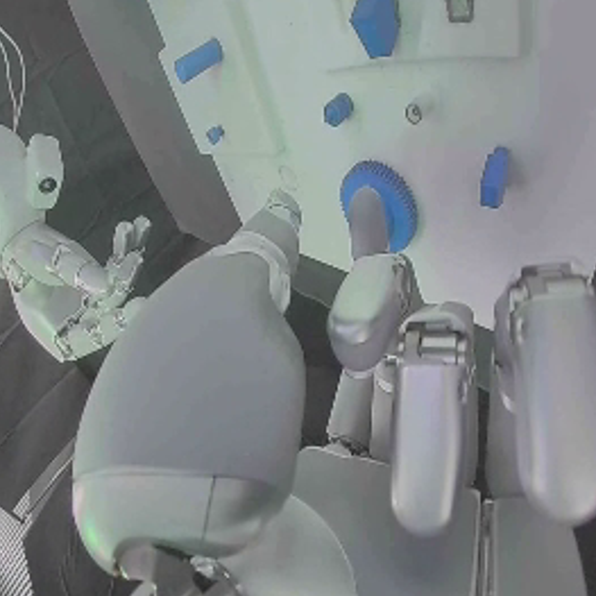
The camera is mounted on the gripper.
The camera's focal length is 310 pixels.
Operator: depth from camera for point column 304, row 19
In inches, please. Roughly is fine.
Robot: 6 inches
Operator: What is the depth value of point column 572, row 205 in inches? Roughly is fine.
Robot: 4 inches
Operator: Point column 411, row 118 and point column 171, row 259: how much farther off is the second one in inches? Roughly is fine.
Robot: 36 inches
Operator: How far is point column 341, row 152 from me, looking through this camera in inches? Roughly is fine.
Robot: 8 inches
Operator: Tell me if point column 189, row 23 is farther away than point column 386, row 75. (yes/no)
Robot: Yes
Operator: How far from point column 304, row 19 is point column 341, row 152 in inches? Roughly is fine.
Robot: 3 inches
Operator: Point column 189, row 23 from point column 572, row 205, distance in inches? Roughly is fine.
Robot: 12 inches
